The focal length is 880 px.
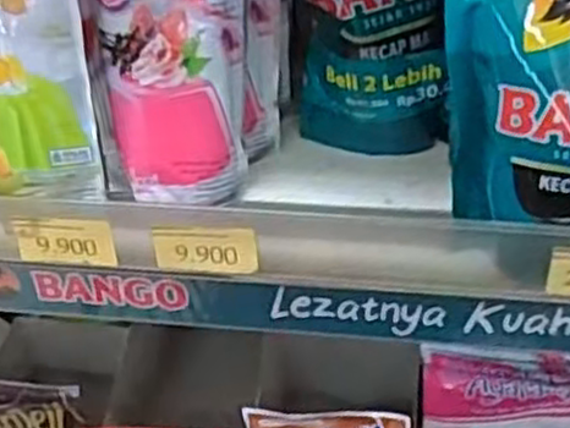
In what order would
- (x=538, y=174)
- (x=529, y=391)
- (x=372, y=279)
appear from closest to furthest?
(x=538, y=174), (x=372, y=279), (x=529, y=391)

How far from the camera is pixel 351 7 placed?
0.440 metres

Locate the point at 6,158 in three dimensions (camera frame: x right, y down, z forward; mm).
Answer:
(-147, -29, 456)

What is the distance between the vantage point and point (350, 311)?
0.439m

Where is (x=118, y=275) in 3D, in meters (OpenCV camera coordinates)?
(-0.086, 0.032, 0.450)

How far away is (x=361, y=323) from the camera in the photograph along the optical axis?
1.452 ft

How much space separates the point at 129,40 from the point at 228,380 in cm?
30.6

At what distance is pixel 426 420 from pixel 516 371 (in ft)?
0.216

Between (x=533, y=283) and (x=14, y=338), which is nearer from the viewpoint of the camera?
(x=533, y=283)

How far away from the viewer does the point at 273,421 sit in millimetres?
531

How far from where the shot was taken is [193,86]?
17.05 inches

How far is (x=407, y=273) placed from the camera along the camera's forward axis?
0.425m

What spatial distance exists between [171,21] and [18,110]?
0.093 meters

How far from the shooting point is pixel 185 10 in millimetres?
420

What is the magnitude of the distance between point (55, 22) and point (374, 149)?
7.42 inches

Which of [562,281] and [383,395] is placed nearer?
[562,281]

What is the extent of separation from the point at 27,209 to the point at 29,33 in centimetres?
8.7

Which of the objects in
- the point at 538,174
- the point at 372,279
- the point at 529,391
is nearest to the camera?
the point at 538,174

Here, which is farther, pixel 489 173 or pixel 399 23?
pixel 399 23

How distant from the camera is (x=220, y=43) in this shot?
1.393 feet

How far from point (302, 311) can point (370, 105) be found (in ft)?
0.389

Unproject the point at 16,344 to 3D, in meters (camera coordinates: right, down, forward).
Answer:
(-0.206, 0.100, 0.665)

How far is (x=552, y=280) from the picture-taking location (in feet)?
1.320
